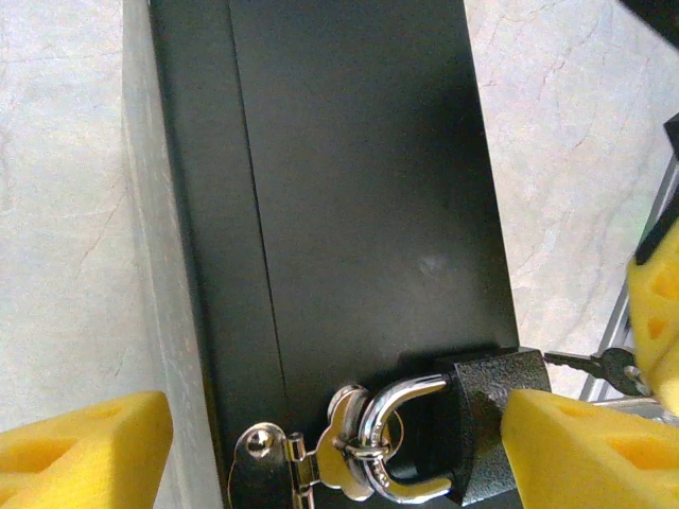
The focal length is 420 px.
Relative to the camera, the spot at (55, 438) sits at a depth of 6.9 cm.
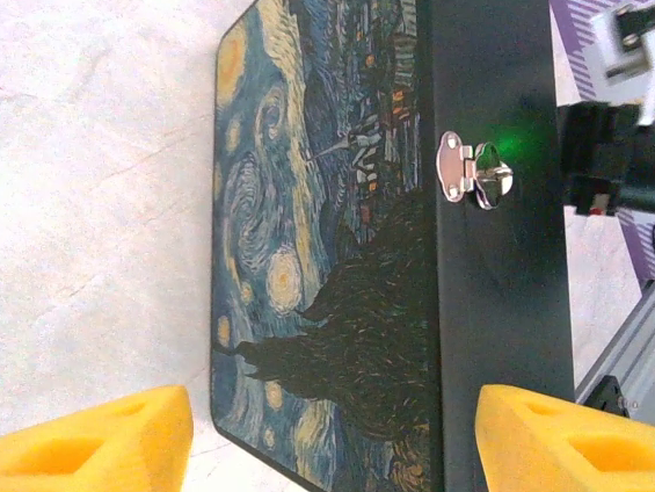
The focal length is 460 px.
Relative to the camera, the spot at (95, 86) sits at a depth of 25.3 cm.
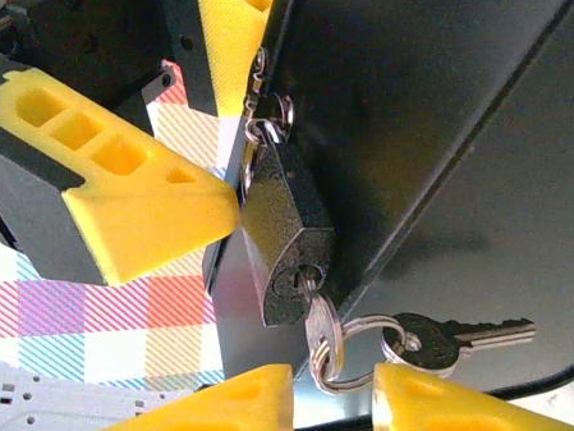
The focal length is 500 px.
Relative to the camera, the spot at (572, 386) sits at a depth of 24.8 cm.
